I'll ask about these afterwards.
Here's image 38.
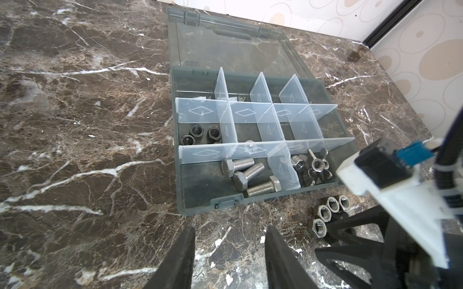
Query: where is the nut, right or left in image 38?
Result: right
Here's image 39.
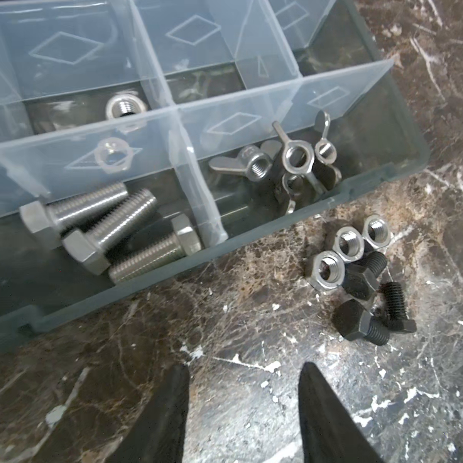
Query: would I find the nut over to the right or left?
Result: left
